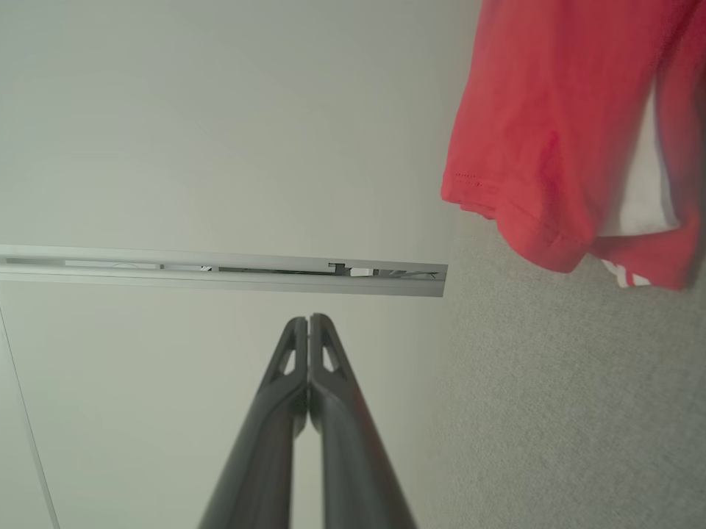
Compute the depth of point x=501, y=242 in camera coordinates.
Somewhere near 31.5 cm.
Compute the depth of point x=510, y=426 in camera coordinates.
Somewhere near 28.2 cm.
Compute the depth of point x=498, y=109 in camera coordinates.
Somewhere near 20.8 cm.
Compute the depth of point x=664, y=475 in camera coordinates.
Somewhere near 16.3 cm.
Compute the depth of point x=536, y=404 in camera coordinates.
Somewhere near 25.2 cm.
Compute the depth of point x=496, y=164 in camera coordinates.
Somewhere near 21.9 cm.
